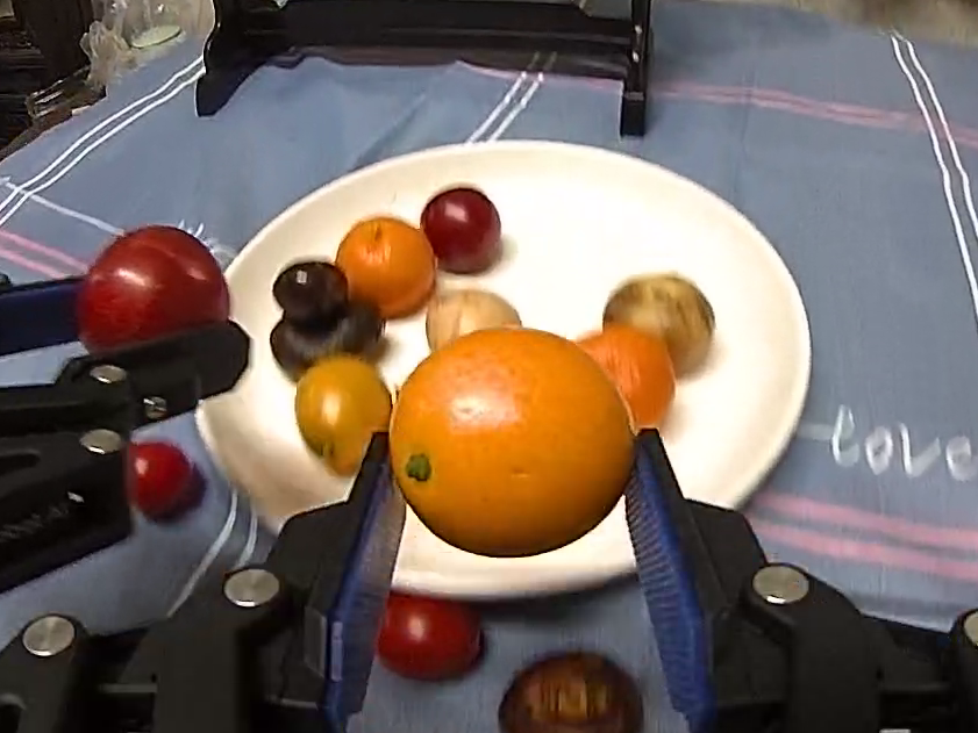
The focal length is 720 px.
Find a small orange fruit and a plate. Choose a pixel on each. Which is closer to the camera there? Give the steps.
Small orange fruit: at (635, 358), depth ≈ 25.2 cm
Plate: at (590, 217), depth ≈ 36.8 cm
Comparison: 25.2 < 36.8
Closer: small orange fruit
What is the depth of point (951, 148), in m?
0.416
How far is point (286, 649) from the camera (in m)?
0.067
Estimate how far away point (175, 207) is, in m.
0.421
